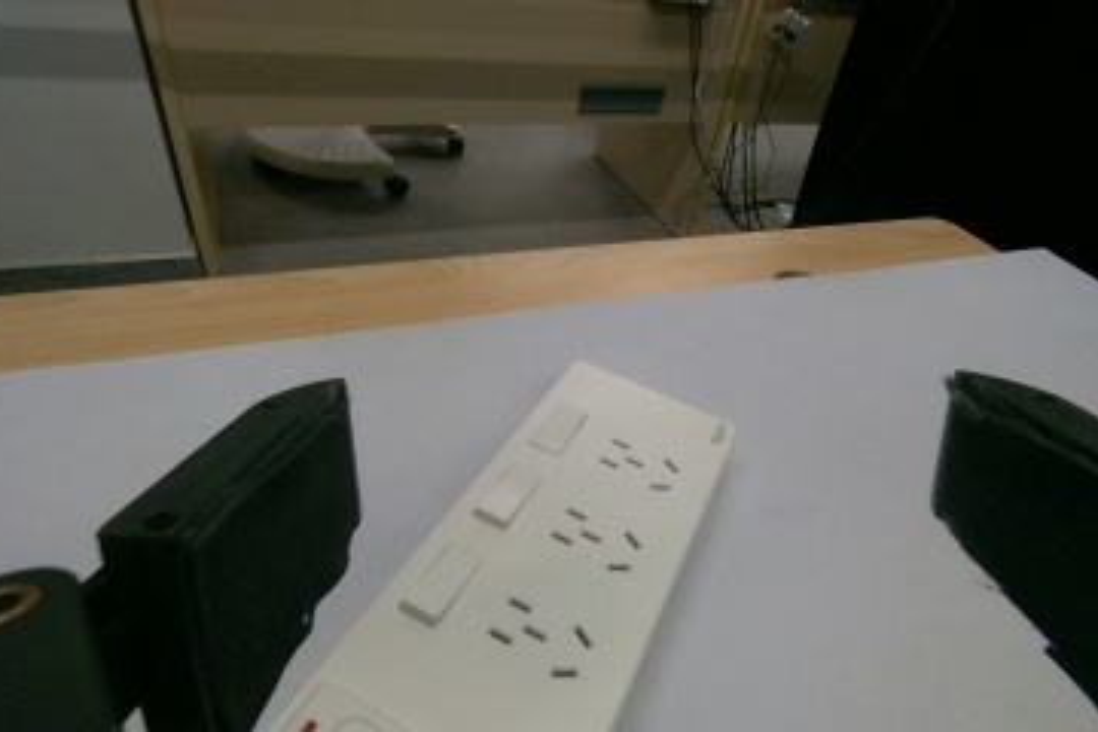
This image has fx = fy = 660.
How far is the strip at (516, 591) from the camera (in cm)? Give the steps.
Actual size ≈ 8.6 cm
Edge pixels: (437, 525), (629, 685)
Size in the image = √((629 - 437)² + (685 - 525)²) = 250 px
Distance from the camera = focal length × actual size / size in the image = 660 × 8.6 / 250 = 22.7 cm
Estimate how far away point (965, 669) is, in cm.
25.5
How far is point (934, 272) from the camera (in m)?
0.513
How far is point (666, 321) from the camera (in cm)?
40.8
